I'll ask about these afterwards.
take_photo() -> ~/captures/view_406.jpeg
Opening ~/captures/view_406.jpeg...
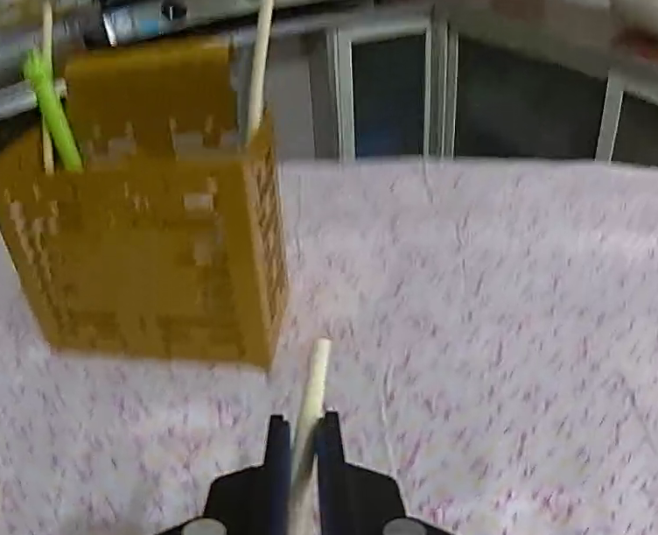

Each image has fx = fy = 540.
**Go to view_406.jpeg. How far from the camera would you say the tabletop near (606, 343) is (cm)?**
About 30.3 cm.

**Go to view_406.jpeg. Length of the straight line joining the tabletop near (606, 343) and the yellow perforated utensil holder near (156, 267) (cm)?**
About 26.8 cm.

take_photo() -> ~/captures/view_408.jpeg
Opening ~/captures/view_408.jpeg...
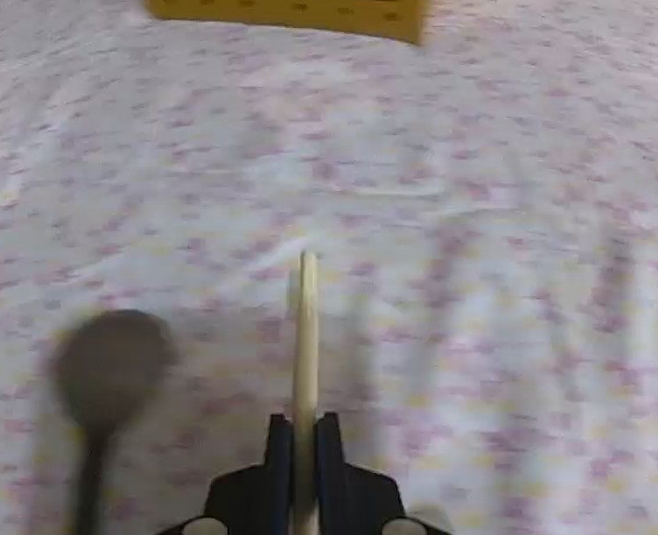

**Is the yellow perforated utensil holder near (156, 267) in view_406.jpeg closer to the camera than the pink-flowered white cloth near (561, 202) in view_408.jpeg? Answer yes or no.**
No.

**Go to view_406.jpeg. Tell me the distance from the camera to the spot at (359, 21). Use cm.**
About 116.3 cm.

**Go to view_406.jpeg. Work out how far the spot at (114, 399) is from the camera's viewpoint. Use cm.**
About 28.5 cm.

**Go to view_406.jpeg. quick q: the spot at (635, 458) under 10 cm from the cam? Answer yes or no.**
No.

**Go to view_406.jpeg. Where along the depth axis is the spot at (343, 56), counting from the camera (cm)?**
About 119.2 cm.

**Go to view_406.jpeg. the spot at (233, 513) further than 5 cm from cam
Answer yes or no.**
Yes.

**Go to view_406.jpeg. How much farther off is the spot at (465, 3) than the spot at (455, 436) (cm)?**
About 100.6 cm.

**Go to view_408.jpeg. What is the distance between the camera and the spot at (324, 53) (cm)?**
About 23.6 cm.

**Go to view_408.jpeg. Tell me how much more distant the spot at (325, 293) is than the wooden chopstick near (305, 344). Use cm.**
About 2.4 cm.

